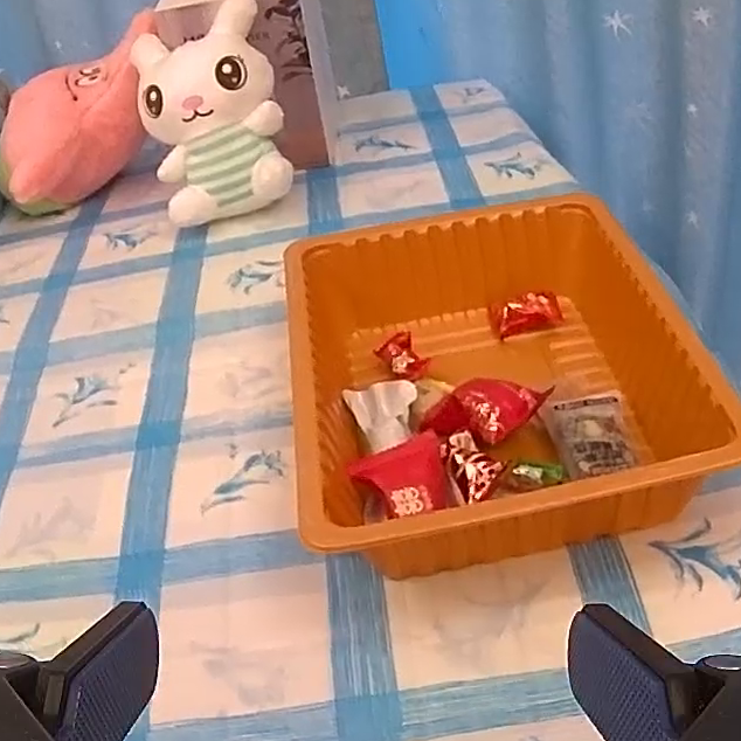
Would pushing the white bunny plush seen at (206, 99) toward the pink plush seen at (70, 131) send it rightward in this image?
No
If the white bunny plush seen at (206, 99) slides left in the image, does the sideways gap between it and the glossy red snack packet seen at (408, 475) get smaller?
No
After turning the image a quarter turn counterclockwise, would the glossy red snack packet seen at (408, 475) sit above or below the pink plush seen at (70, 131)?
Above
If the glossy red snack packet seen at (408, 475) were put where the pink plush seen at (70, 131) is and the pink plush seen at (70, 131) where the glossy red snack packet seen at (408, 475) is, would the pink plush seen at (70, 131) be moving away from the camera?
No
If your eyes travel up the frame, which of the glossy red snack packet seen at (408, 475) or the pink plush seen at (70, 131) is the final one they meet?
The pink plush
